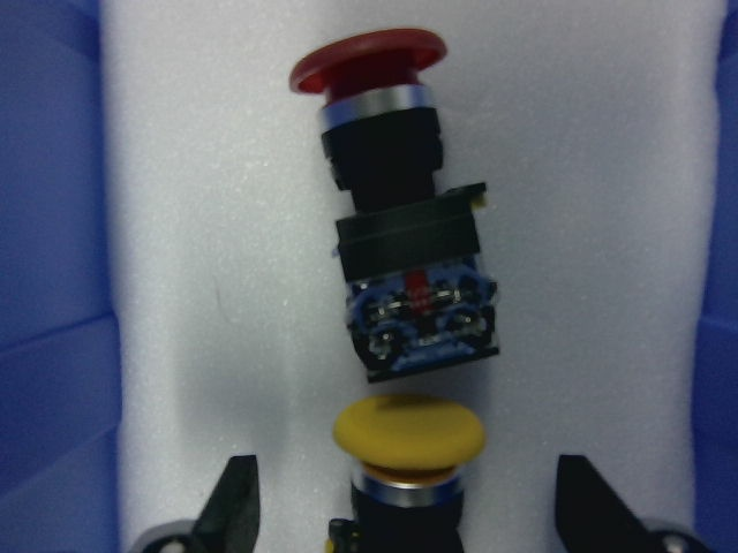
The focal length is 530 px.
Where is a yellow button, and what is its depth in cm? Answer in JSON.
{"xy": [398, 432], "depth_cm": 13.2}
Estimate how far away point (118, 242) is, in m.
0.154
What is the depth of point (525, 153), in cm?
15.1
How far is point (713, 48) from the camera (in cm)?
14.6
